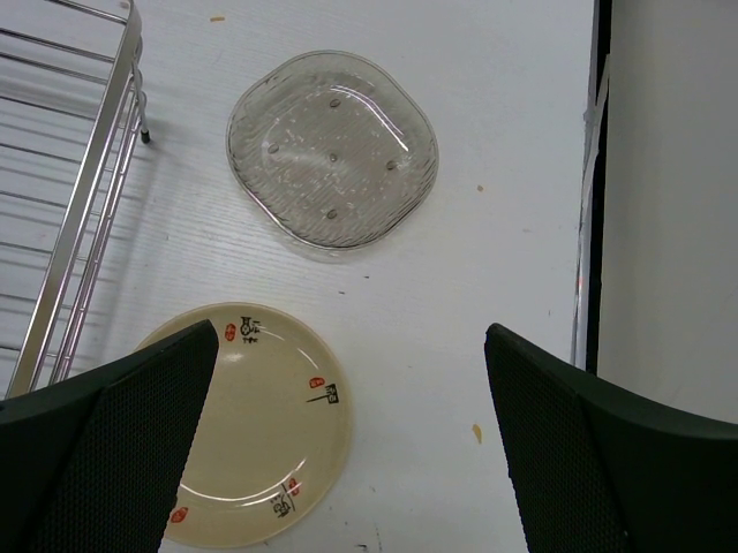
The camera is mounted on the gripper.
(1) Depth check: which is nearer the camera, pixel [435, 301] or pixel [37, 409]?
1) pixel [37, 409]
2) pixel [435, 301]
Solution: 1)
(2) Tell me how far it is between pixel [597, 224] and pixel [37, 409].
1) 9 inches
2) 17 inches
3) 5 inches
4) 31 inches
Solution: 2)
(3) Tell me the distance between the camera and pixel [246, 35].
1) 14 inches
2) 7 inches
3) 10 inches
Solution: 1)
(4) More than 2 inches between the camera and pixel [59, 463]?
1) No
2) Yes
Solution: 2)
(5) Pixel [597, 224] is how far from the camera?
1) 16 inches
2) 8 inches
Solution: 1)
(6) How far away does pixel [234, 150] sit from the point where this was shot?
1) 7 inches
2) 2 inches
3) 4 inches
4) 13 inches
Solution: 4)
